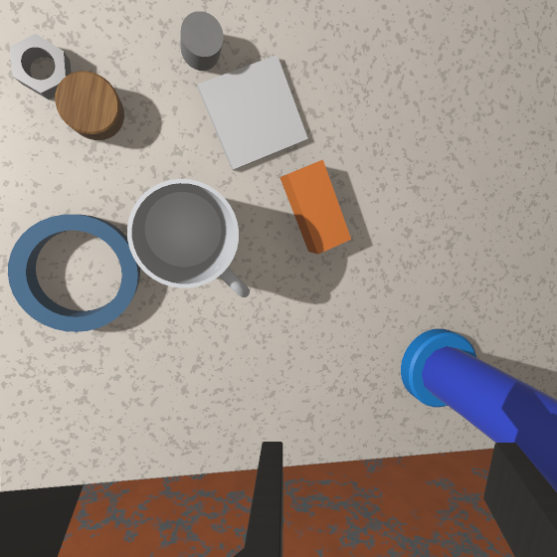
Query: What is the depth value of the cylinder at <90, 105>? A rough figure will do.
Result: 32 centimeters
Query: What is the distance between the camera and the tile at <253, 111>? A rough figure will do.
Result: 38 centimeters
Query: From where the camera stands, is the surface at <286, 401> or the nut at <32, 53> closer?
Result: the nut at <32, 53>
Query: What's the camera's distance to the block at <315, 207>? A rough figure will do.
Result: 38 centimeters
